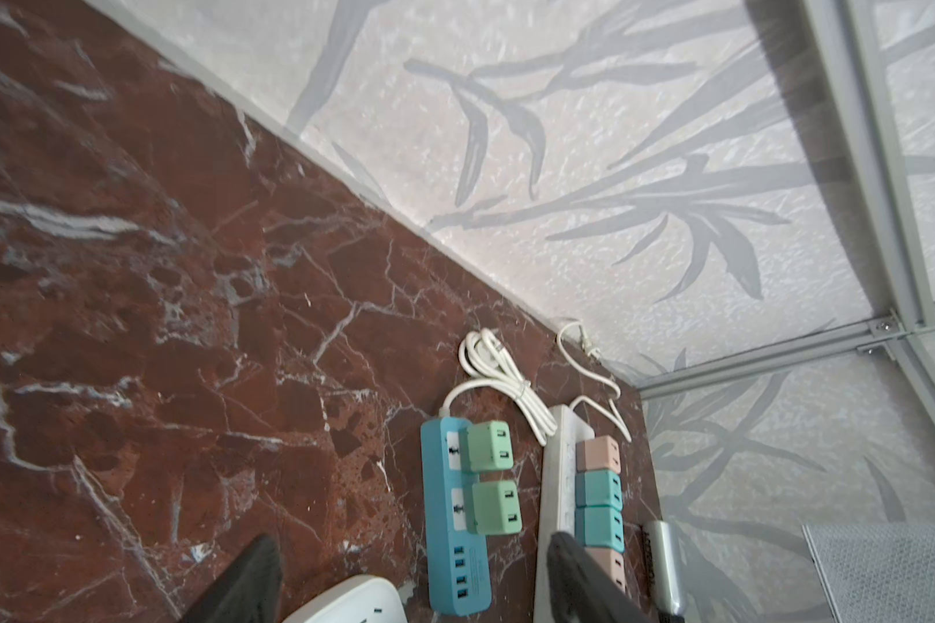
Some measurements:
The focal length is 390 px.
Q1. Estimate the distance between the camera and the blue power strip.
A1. The blue power strip sits about 337 mm away.

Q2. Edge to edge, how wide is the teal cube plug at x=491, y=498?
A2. Looks like 49 mm.

